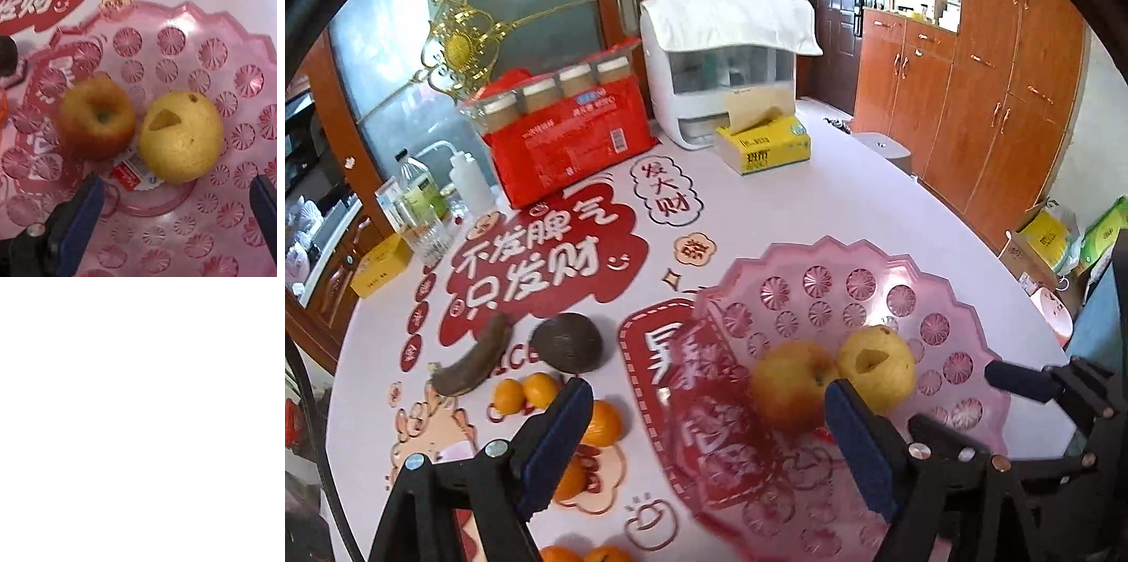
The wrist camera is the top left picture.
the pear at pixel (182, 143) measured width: 0.065m
